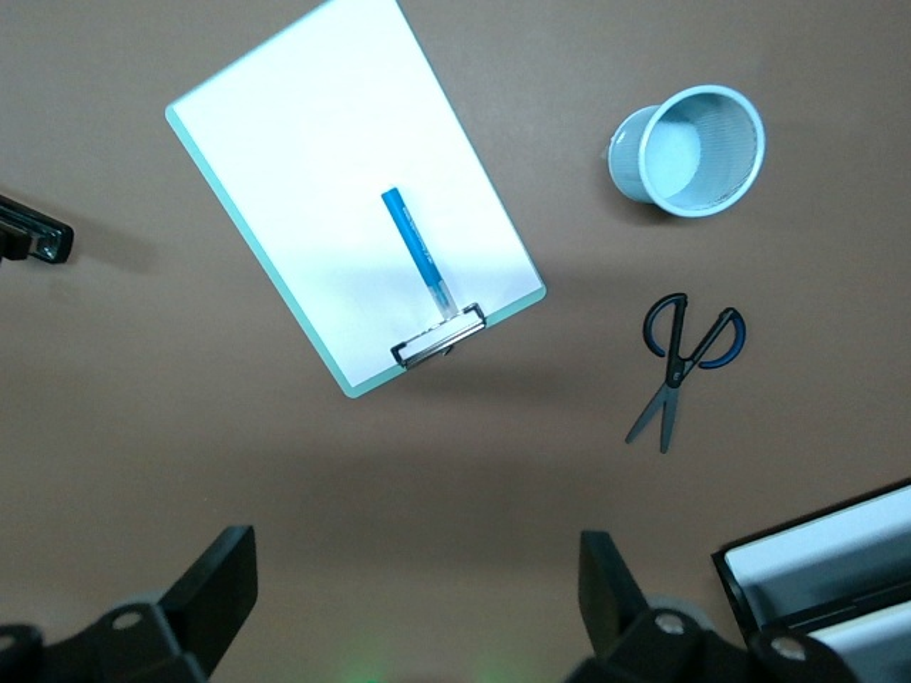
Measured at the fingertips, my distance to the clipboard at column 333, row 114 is 417 mm.
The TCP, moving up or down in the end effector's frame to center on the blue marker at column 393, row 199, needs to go 148 mm up.
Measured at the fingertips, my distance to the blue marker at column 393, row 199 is 372 mm.
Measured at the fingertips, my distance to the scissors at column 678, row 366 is 434 mm.
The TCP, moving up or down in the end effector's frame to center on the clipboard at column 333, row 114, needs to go 221 mm up.
